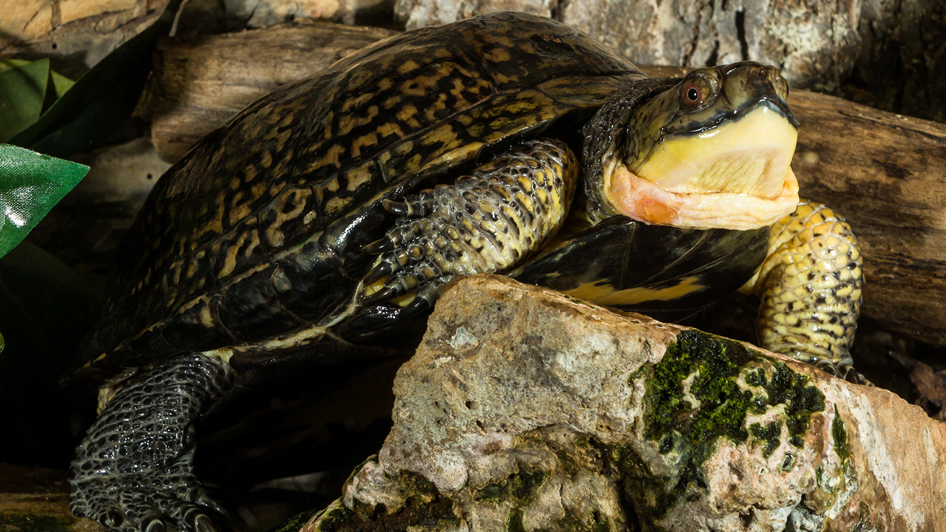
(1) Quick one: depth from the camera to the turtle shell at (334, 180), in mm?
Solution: 262
